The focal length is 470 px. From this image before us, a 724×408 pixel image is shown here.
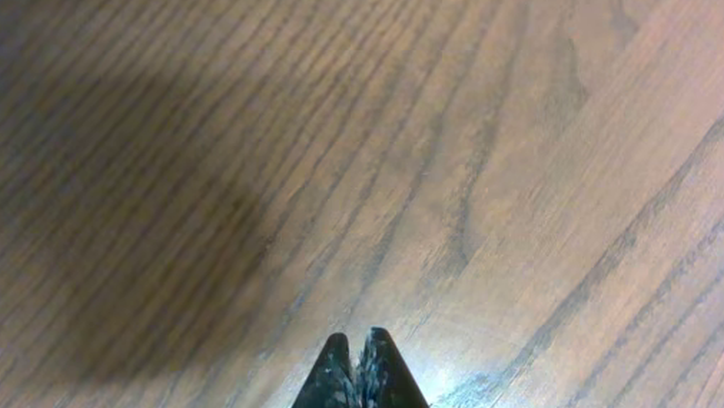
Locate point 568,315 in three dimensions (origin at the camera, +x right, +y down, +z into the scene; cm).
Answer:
(7.1, 3.9, 16.1)

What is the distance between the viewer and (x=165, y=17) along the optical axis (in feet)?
0.465

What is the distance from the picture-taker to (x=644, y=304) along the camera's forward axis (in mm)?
169

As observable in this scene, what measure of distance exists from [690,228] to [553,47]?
0.086 metres

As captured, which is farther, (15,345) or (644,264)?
(644,264)

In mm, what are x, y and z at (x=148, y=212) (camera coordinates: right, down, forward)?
(-63, 3, 134)

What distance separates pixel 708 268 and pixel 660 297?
0.081ft

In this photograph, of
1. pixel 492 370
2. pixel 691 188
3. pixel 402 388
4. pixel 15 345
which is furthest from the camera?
pixel 691 188

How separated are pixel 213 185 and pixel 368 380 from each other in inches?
3.41

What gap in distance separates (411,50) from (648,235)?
110 millimetres

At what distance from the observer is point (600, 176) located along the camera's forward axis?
171 millimetres

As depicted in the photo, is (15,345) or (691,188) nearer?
(15,345)

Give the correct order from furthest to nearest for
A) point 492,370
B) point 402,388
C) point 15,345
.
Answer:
1. point 492,370
2. point 15,345
3. point 402,388

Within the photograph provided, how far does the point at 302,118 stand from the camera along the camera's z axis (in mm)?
148

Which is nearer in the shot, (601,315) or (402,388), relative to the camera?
(402,388)

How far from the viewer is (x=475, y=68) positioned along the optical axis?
0.165 m

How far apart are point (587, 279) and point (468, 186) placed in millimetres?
54

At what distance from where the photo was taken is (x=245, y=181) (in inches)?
5.56

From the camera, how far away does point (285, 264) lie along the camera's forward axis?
0.463 feet

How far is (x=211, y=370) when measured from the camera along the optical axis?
13.2cm

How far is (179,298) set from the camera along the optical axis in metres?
0.133

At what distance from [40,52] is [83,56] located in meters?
0.012

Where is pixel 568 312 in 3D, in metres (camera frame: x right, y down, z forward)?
(0.071, 0.038, 0.161)
